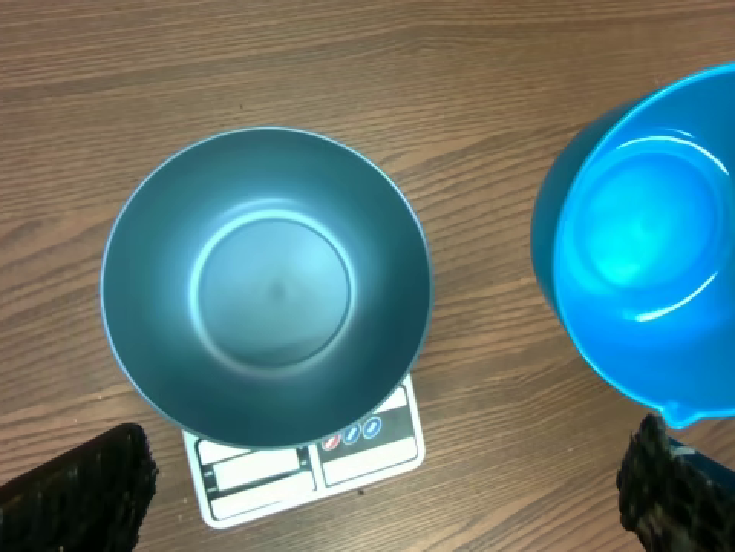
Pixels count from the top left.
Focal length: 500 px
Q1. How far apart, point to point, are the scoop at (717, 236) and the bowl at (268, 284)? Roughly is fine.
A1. Best guess: 24 cm.

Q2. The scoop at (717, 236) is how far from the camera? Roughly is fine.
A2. About 15 cm.

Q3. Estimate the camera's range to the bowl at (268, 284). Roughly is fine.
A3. The camera is 32 cm from the bowl at (268, 284).

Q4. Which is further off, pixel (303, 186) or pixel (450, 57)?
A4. Pixel (450, 57), it's more distant.

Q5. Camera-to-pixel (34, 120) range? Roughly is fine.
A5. Close to 34 cm.

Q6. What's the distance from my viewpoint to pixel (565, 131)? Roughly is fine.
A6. Looks like 42 cm.

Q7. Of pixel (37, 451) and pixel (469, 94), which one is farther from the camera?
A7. The farther one is pixel (469, 94).

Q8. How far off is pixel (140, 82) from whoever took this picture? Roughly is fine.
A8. Around 36 cm.

